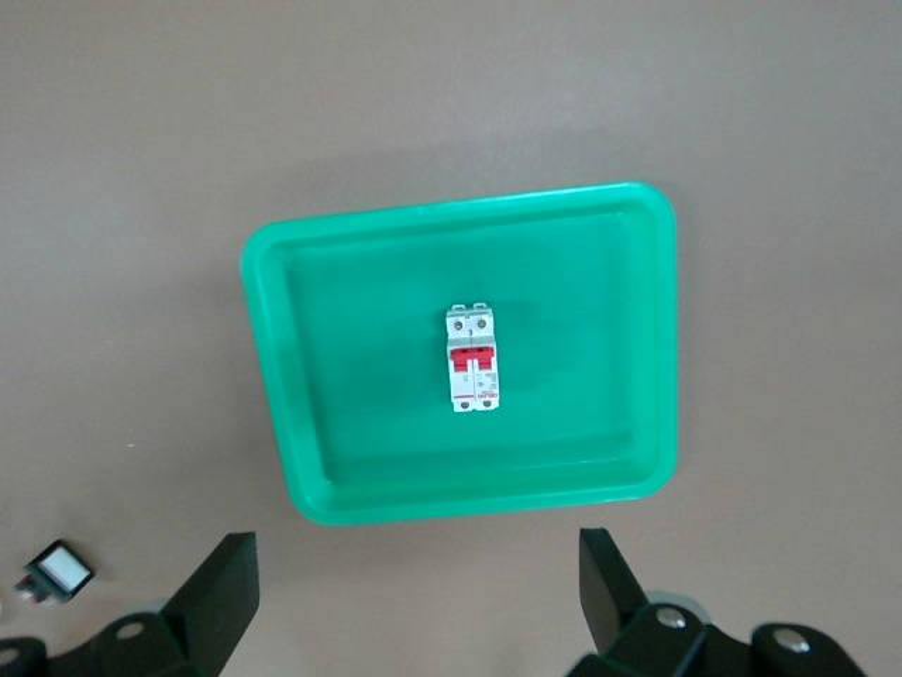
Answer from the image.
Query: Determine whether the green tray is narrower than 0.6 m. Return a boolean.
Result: true
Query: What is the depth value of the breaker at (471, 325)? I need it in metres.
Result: approximately 0.416 m
